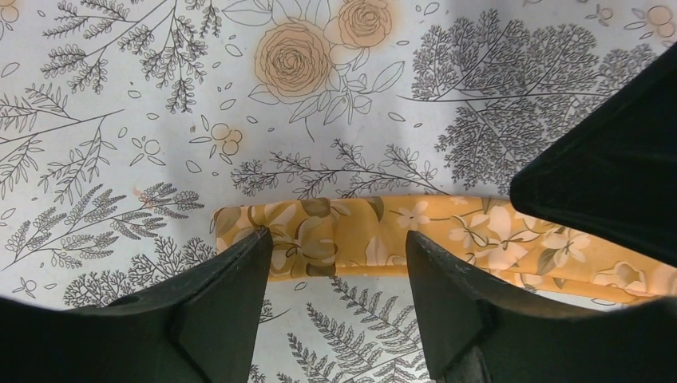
Q: Tell me how far it is between the point at (636, 174) and the point at (42, 191).
A) 792 millimetres B) 367 millimetres C) 250 millimetres D) 539 millimetres
A: C
Q: Is the point at (392, 367) further back in the scene than the point at (636, 174)?
A) No B) Yes
A: B
Q: Range to the point at (572, 71)?
A) 337 millimetres B) 166 millimetres
A: B
Q: From the point at (392, 367), how far is the point at (484, 90)?
A) 144 millimetres B) 79 millimetres C) 264 millimetres D) 43 millimetres
A: A
Q: How far is the point at (484, 90) from where the picture was taken?
A) 113 millimetres B) 251 millimetres C) 168 millimetres D) 374 millimetres
A: C
Q: The point at (267, 355) closer than 300 millimetres to the lens?
A) No B) Yes
A: B
